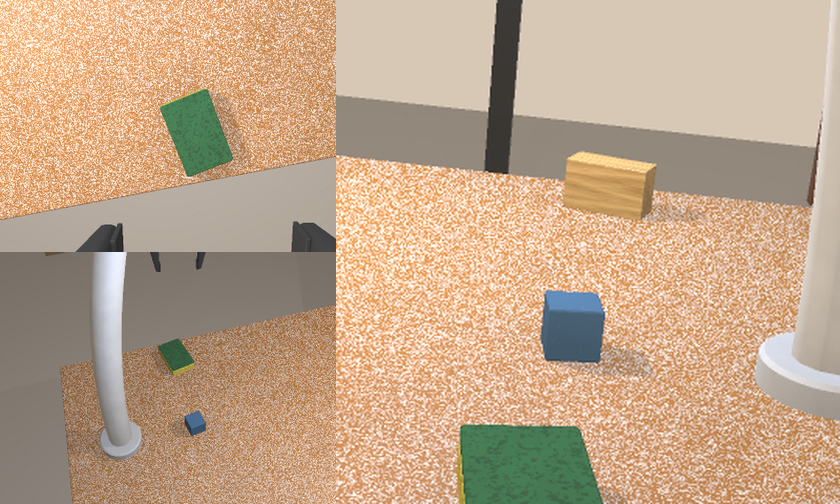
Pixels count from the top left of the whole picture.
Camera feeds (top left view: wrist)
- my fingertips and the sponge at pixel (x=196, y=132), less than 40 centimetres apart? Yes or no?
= yes
